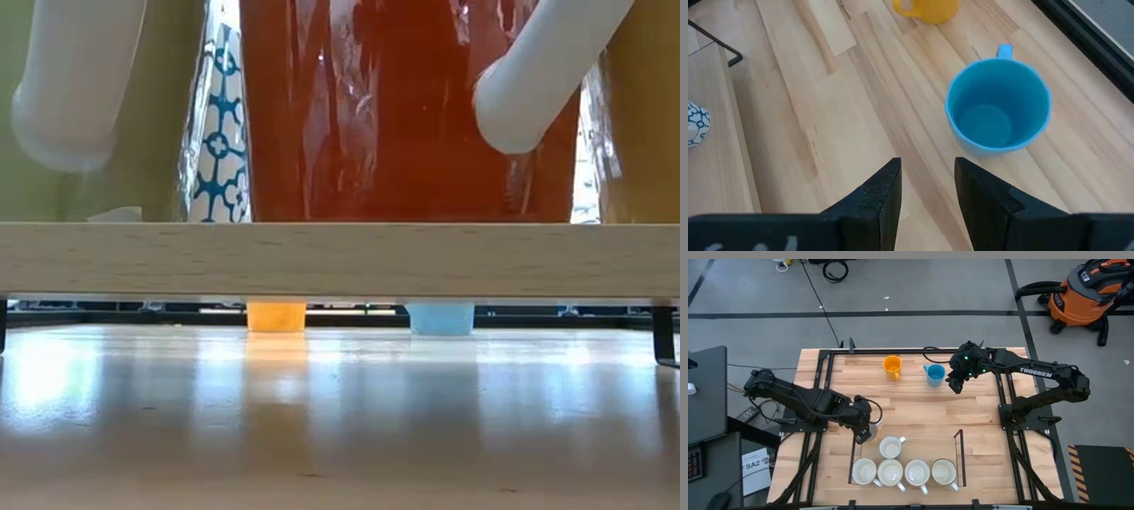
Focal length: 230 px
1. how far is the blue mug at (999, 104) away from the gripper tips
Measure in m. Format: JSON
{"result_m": 0.198}
